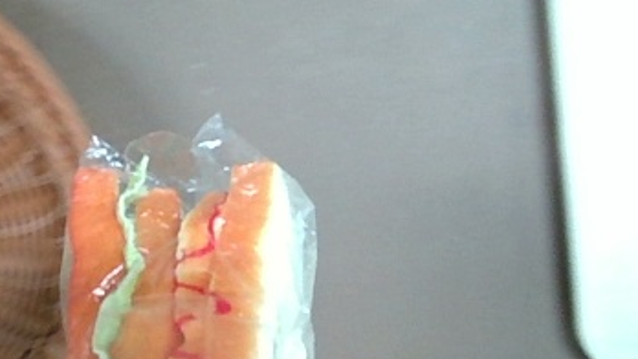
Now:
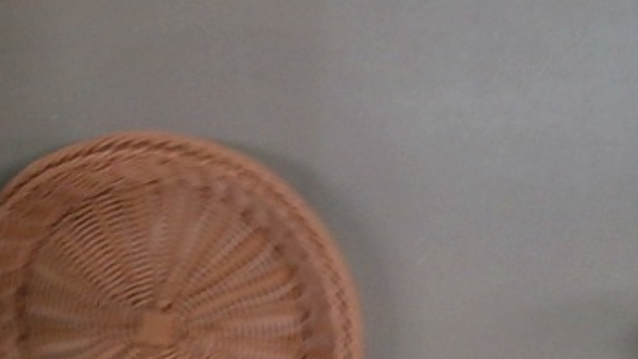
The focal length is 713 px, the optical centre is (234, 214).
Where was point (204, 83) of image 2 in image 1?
out of view
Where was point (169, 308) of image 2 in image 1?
out of view
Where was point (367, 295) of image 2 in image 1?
hidden
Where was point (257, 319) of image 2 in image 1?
out of view
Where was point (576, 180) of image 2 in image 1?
out of view
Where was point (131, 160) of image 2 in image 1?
out of view
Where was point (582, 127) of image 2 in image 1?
out of view
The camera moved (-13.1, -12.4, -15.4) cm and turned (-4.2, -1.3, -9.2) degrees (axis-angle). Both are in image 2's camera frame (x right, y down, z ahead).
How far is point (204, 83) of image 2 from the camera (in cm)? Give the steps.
In image 1: out of view, so can't triangulate
Depth ≈ 51.6 cm
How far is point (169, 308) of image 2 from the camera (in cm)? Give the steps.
In image 1: out of view, so can't triangulate
Depth ≈ 52.3 cm
